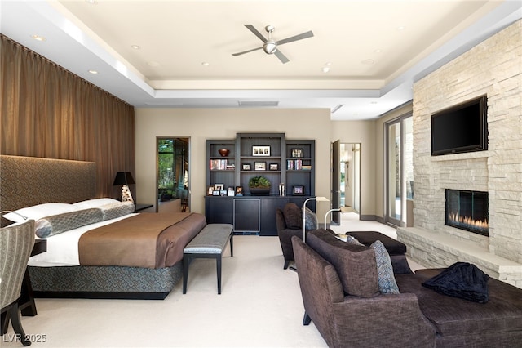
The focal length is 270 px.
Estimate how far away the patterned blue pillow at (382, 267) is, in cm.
187.2
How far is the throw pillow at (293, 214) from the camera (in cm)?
393.9
